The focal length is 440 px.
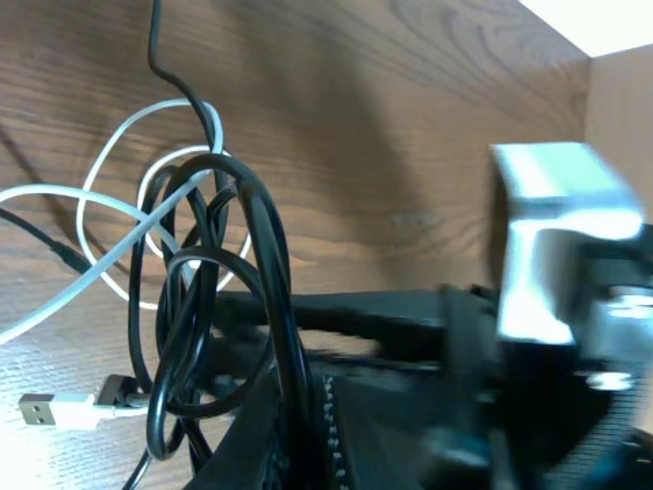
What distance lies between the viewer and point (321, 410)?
0.08m

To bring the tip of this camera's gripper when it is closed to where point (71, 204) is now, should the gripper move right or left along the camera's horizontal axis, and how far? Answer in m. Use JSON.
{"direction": "left", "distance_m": 0.148}

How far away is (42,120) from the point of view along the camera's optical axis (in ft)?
0.80

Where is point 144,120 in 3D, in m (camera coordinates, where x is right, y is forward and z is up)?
(-0.120, 0.284, 0.082)

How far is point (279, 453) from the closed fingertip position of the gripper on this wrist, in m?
0.02

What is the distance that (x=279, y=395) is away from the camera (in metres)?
0.08

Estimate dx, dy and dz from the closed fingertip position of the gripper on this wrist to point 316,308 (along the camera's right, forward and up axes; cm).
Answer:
(0.2, 5.3, 1.3)

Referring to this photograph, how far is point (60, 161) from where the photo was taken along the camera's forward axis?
252 millimetres

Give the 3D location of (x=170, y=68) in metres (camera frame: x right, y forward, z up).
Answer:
(-0.106, 0.293, 0.119)

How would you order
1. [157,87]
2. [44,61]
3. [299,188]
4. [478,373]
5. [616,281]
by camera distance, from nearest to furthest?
1. [616,281]
2. [478,373]
3. [44,61]
4. [157,87]
5. [299,188]

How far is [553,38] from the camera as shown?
70.2 cm

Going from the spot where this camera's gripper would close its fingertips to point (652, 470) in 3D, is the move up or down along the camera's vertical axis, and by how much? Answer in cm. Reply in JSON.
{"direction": "down", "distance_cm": 3.4}

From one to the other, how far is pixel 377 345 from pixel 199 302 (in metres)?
0.06

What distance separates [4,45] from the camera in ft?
0.75

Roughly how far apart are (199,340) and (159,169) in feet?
0.62

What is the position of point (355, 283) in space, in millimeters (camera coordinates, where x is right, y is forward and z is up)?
(28, 435, -38)

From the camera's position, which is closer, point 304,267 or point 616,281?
point 616,281

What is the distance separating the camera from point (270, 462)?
0.07 meters

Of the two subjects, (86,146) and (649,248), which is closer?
(649,248)

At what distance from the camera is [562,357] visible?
0.328ft

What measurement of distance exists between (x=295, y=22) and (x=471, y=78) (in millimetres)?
276

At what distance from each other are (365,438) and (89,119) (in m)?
0.27

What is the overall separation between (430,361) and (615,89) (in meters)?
0.85

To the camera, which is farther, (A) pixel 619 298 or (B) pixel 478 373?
(B) pixel 478 373

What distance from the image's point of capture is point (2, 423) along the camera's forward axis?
242 mm

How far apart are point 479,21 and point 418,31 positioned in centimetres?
13.2

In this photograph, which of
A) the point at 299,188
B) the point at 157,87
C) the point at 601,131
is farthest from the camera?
the point at 601,131
